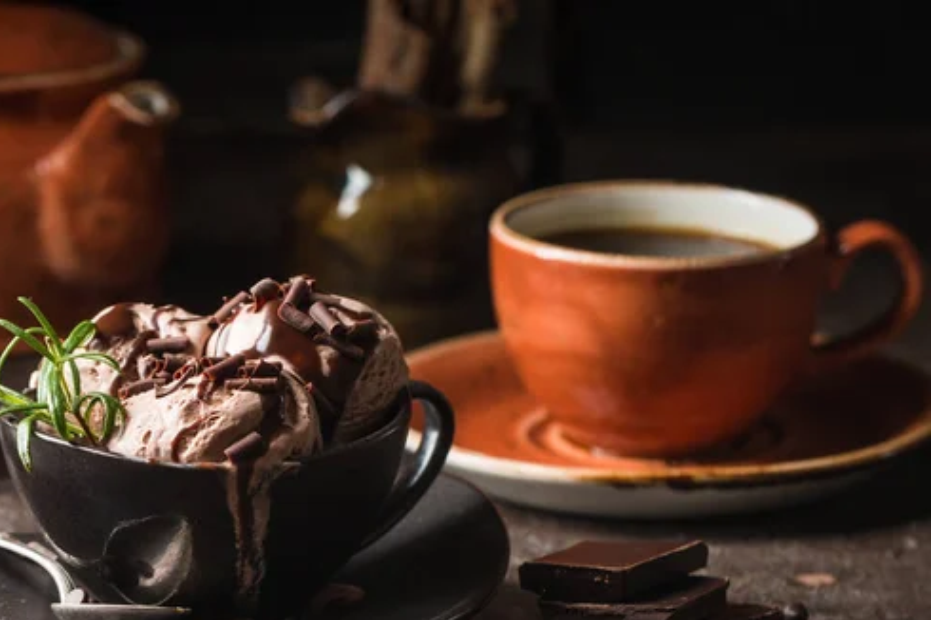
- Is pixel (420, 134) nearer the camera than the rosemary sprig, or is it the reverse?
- The rosemary sprig.
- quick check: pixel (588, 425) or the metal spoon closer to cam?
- The metal spoon.
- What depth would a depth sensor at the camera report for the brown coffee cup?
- 85.6 centimeters.
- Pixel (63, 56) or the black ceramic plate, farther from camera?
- Pixel (63, 56).
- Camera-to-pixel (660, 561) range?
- 75.0 centimeters.
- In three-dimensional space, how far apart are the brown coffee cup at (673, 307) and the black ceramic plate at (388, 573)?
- 13.8 centimeters.
